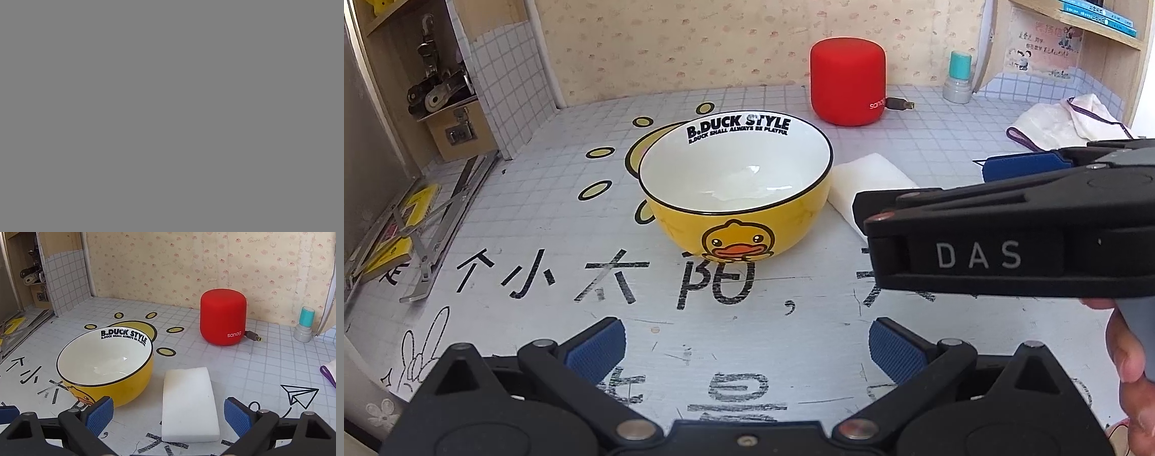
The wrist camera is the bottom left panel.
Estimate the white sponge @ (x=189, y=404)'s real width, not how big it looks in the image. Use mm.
58
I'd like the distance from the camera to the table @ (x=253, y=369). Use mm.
291
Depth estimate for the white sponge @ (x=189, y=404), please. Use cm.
22.3
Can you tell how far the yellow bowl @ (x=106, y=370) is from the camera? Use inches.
10.5
